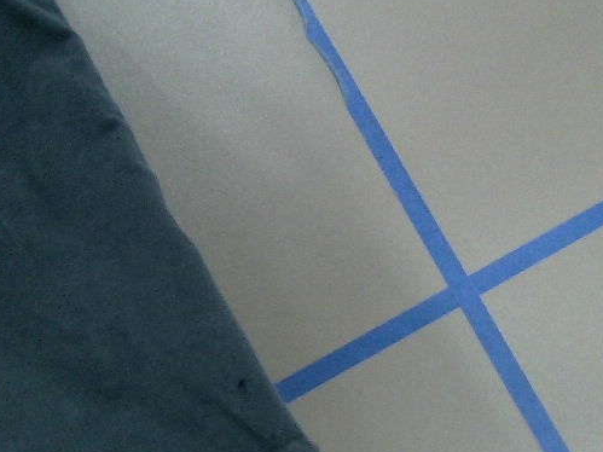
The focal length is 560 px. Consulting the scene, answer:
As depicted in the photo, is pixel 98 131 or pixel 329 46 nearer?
pixel 98 131

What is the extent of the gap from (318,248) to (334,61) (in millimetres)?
92

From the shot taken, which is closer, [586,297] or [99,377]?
[99,377]

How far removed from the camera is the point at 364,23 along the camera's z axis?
0.277 meters

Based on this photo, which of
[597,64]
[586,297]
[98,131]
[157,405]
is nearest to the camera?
[157,405]

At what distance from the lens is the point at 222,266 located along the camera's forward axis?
255 millimetres

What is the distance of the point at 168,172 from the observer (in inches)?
10.31

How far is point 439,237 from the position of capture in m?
0.259

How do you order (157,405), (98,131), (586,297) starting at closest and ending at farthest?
(157,405), (98,131), (586,297)

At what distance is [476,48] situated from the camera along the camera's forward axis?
10.85 inches

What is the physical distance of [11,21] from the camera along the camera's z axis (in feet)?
0.785

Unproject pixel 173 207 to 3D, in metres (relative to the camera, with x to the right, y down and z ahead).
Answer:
(-0.060, -0.009, 0.259)

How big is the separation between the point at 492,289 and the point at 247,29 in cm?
17.0

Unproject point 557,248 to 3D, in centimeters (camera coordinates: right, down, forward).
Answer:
(11.8, 1.0, 25.9)

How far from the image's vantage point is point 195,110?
0.267 meters

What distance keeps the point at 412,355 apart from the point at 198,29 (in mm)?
186

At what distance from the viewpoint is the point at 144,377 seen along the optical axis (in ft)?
0.688

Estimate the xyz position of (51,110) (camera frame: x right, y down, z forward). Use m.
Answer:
(-0.104, -0.048, 0.232)

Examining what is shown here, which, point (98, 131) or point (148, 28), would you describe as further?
point (148, 28)

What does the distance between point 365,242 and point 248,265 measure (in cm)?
5.5

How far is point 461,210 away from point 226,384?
13.4 cm

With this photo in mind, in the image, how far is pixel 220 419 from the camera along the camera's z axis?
201 mm

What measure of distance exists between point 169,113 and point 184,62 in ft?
0.087
